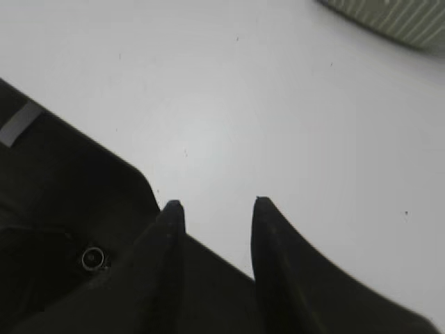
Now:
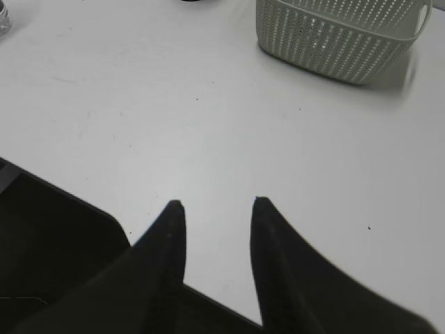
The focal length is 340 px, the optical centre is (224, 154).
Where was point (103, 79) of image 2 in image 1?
[136, 18]
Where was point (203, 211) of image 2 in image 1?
[232, 174]
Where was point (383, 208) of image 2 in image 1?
[426, 190]
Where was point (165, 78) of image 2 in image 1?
[202, 23]
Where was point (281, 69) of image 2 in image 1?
[332, 22]
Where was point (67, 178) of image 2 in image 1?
[95, 124]
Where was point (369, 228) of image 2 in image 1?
[407, 210]
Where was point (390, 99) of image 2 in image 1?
out of view
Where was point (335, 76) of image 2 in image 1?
[393, 35]
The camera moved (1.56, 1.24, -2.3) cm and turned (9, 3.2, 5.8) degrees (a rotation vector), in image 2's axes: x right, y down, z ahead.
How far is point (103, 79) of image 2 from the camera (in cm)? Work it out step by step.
Match in image 1: (136, 18)
Lens distortion: small
With the camera's turn undone = (136, 18) rotated by (-9, -3.2, -5.8) degrees = (110, 85)
Disparity in x = 110 - 103 = 7 px, too small to triangulate
Depth ~ 42.7 cm
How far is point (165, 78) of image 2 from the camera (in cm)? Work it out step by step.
Match in image 1: (202, 23)
Lens distortion: small
With the camera's turn undone = (202, 23) rotated by (-9, -3.2, -5.8) degrees = (174, 84)
Disparity in x = 174 - 165 = 9 px, too small to triangulate
Depth ~ 43.6 cm
